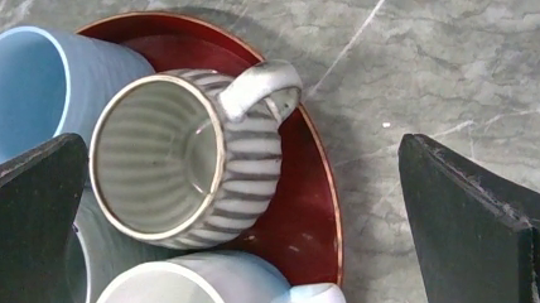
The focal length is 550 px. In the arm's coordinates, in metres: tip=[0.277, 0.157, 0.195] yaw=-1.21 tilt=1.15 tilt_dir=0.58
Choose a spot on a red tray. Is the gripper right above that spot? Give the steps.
Red tray: pixel (294, 236)
Spot straight below the gripper: (395, 175)
Offset right in the picture ≈ -0.061 m
Offset up in the picture ≈ -0.035 m
Picture right, in the arm's axes = (cos(yaw), sin(yaw)) = (cos(-1.21), sin(-1.21)) = (0.353, -0.936)
Picture up, in the arm's axes = (-sin(yaw), cos(yaw)) = (0.936, 0.353)
Move = offset right × picture right + offset up × picture up = -0.061 × (0.353, -0.936) + (-0.035) × (0.936, 0.353) = (-0.054, 0.045) m
Goal = tip + move = (0.277, 0.157) + (-0.054, 0.045) = (0.223, 0.202) m
Distance to move = √((-0.054)² + 0.045²) = 0.070 m
Lined up (within 0.02 m)? 0.070 ≥ 0.02, so no
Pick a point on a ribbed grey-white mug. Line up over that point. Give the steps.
Ribbed grey-white mug: pixel (187, 144)
Spot straight below the gripper: (395, 175)
Offset right in the picture ≈ -0.124 m
Offset up in the picture ≈ 0.020 m
Picture right, in the arm's axes = (cos(yaw), sin(yaw)) = (cos(-1.21), sin(-1.21)) = (0.353, -0.936)
Picture up, in the arm's axes = (-sin(yaw), cos(yaw)) = (0.936, 0.353)
Move = offset right × picture right + offset up × picture up = -0.124 × (0.353, -0.936) + 0.020 × (0.936, 0.353) = (-0.025, 0.123) m
Goal = tip + move = (0.277, 0.157) + (-0.025, 0.123) = (0.252, 0.280) m
Distance to move = √((-0.025)² + 0.123²) = 0.126 m
Lined up to begin with (within 0.02 m)? 0.126 ≥ 0.02, so no
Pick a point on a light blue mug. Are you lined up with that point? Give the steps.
Light blue mug: pixel (49, 75)
Spot straight below the gripper: (395, 175)
Offset right in the picture ≈ -0.211 m
Offset up in the picture ≈ 0.067 m
Picture right, in the arm's axes = (cos(yaw), sin(yaw)) = (cos(-1.21), sin(-1.21)) = (0.353, -0.936)
Picture up, in the arm's axes = (-sin(yaw), cos(yaw)) = (0.936, 0.353)
Move = offset right × picture right + offset up × picture up = -0.211 × (0.353, -0.936) + 0.067 × (0.936, 0.353) = (-0.012, 0.221) m
Goal = tip + move = (0.277, 0.157) + (-0.012, 0.221) = (0.265, 0.378) m
Distance to move = √((-0.012)² + 0.221²) = 0.221 m
Lined up (within 0.02 m)? 0.221 ≥ 0.02, so no
